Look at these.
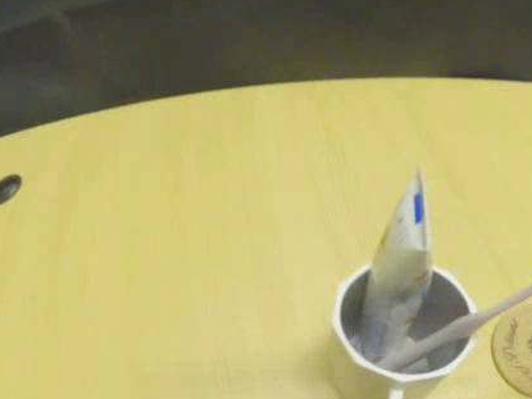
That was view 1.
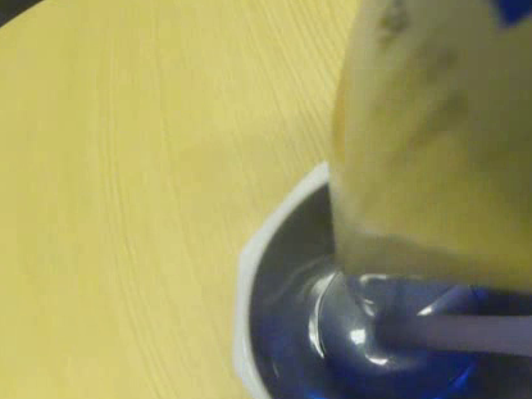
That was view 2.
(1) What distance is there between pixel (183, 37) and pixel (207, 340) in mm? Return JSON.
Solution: {"result_mm": 249}
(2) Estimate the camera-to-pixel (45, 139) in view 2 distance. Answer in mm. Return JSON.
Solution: {"result_mm": 302}
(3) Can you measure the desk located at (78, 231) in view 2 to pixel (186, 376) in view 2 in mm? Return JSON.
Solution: {"result_mm": 125}
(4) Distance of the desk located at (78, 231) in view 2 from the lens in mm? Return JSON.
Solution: {"result_mm": 248}
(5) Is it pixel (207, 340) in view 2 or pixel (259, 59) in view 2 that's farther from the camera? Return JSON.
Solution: {"result": "pixel (259, 59) in view 2"}
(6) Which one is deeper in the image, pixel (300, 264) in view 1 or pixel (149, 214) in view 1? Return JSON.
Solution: {"result": "pixel (149, 214) in view 1"}
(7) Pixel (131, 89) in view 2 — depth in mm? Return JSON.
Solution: {"result_mm": 288}
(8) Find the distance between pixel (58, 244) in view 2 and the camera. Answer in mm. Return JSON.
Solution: {"result_mm": 251}
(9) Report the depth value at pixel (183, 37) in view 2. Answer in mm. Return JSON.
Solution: {"result_mm": 299}
